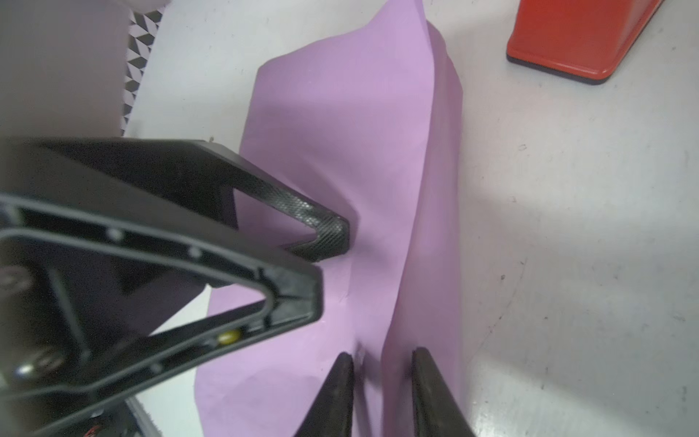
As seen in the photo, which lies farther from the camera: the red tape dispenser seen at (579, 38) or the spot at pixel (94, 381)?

The red tape dispenser seen at (579, 38).

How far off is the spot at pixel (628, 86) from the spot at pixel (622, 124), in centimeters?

2.2cm.

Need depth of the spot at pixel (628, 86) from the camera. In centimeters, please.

13.7cm.

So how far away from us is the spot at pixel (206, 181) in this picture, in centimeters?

9.8cm.

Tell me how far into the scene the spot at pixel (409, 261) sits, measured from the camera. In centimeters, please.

8.6cm.

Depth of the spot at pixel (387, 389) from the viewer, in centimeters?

8.3cm.

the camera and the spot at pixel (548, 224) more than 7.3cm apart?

Yes.

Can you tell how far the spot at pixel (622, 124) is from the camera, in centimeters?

13.5cm.

